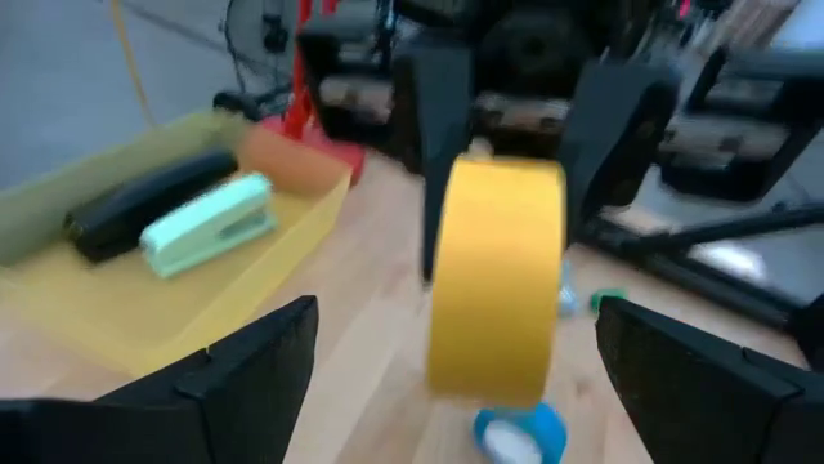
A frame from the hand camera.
gripper has to go right for the small stapler @ x=224, y=218?
Answer: Nope
I'm teleoperating. How do I nudge the gripper in its own frame to get to the yellow tape roll @ x=496, y=282? Measure in millimeters. Answer in a sentence.
Answer: It's 6 millimeters to the right, 17 millimeters up and 20 millimeters back.
How far does the hand need to go straight ahead to be even with the small stapler @ x=224, y=218? Measure in millimeters. Tell me briefly.
Answer: About 260 millimeters, forward only.
